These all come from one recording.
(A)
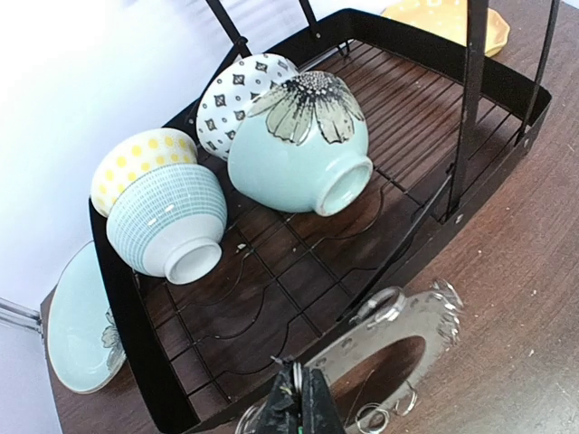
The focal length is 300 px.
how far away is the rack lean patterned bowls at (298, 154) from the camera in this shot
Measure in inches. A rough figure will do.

7 in.

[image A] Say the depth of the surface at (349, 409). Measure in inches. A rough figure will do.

8 in.

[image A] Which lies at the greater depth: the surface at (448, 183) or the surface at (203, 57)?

The surface at (203, 57).

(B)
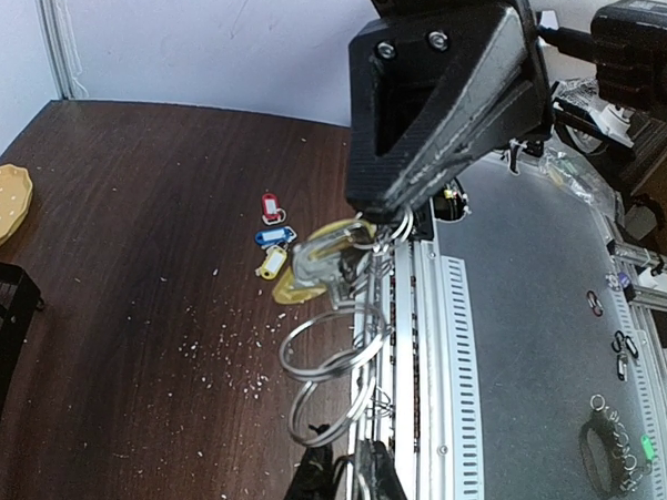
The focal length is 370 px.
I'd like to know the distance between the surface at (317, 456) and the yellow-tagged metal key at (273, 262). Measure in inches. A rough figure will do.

16 in.

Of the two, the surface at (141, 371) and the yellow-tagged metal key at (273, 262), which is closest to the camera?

The surface at (141, 371).

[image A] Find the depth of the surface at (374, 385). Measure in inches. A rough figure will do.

8 in.

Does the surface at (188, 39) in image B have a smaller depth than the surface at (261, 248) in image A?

Nope.

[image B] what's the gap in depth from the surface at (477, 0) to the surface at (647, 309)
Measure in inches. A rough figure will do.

18 in.

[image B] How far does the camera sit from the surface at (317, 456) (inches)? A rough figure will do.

3 in.

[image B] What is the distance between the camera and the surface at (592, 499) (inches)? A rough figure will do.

13 in.

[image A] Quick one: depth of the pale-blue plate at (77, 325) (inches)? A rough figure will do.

12 in.

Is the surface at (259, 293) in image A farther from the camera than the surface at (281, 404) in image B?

Nope.

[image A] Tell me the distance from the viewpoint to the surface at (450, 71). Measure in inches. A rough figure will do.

11 in.

